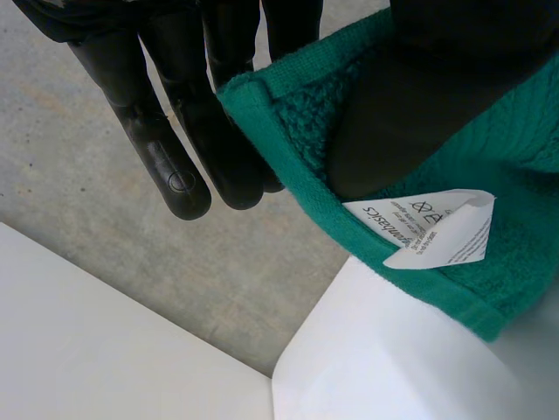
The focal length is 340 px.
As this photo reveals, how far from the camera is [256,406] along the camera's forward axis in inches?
21.63

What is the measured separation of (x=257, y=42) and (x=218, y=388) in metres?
0.573

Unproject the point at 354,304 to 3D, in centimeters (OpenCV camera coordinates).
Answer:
(11.2, 13.9, 51.9)

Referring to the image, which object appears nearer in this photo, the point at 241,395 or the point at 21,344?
the point at 21,344

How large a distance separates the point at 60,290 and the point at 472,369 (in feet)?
1.827

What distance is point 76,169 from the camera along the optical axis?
0.591m

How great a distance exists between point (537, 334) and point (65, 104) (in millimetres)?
694

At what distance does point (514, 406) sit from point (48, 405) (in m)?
0.426

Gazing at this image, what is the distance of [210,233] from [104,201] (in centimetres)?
19.3

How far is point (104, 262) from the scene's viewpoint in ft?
2.031

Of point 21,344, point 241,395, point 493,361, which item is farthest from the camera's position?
point 241,395

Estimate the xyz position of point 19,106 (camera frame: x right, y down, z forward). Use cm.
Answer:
(-43.5, -17.8, 56.7)

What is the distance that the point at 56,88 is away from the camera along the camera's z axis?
56.7cm

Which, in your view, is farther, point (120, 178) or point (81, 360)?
point (120, 178)

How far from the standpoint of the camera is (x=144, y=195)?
0.607m

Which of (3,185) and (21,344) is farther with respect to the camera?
(3,185)

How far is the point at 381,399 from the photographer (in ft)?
1.145

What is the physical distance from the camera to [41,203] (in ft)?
1.950

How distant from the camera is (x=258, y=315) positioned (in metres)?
0.656

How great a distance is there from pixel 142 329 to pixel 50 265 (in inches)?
7.63

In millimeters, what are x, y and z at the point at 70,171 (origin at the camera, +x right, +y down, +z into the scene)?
(-364, -73, 590)

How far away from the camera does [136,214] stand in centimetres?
61.1

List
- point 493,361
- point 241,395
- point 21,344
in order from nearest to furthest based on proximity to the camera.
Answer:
point 493,361, point 21,344, point 241,395
